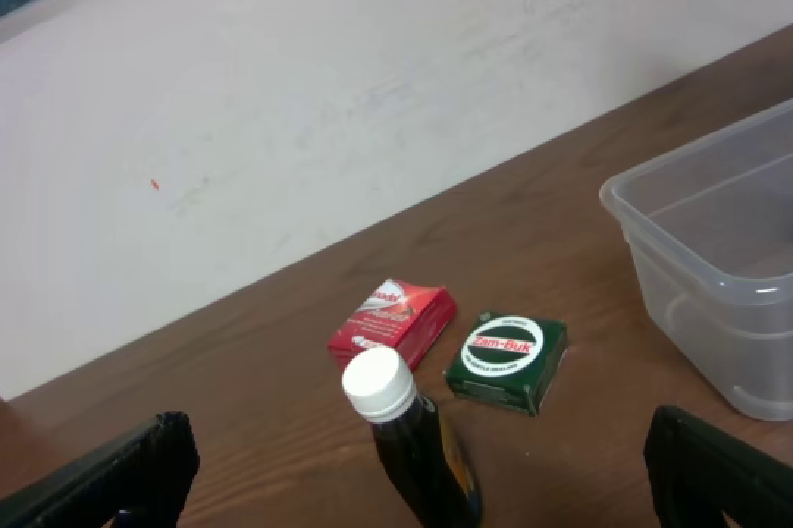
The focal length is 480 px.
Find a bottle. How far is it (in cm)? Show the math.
Position in the image: (423, 456)
Edge pixels: (380, 459), (446, 424)
Span in the image = √((446 − 380)² + (459 − 424)²) = 75 px
Actual span ≈ 3.6 cm
Depth = focal length × actual span / span in the image = 480 × 3.6 / 75 = 23.0 cm
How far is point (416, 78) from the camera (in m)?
0.57
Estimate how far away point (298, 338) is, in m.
0.49
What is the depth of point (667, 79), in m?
0.62
